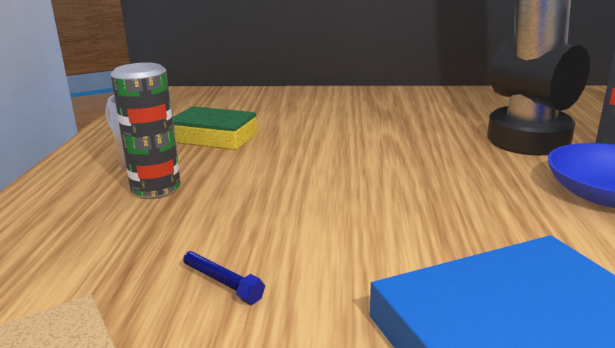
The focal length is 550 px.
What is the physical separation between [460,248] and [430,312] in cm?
13.9

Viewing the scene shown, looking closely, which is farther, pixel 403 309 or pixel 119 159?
pixel 119 159

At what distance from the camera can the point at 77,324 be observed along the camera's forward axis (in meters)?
0.35

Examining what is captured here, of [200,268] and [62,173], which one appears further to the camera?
[62,173]

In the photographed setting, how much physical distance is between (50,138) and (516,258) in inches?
33.10

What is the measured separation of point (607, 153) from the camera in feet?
1.98

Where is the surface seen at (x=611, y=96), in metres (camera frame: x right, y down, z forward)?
(0.348, -0.089, 0.629)

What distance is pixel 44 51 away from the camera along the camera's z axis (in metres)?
0.95

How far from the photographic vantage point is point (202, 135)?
0.70 metres

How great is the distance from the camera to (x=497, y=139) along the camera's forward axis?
681 mm

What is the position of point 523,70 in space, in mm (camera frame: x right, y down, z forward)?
(253, -121, 641)

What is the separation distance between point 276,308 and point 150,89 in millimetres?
254

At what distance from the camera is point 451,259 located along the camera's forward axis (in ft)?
1.51

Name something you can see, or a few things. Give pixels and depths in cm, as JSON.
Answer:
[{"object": "sponge", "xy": [215, 127], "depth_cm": 69.4}, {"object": "can", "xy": [146, 129], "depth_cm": 54.1}, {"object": "bolt", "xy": [242, 286], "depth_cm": 40.5}]

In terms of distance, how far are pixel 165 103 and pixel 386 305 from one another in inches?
12.23

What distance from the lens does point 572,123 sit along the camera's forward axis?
663 millimetres

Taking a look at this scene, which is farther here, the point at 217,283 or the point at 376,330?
the point at 217,283

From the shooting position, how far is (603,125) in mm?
644
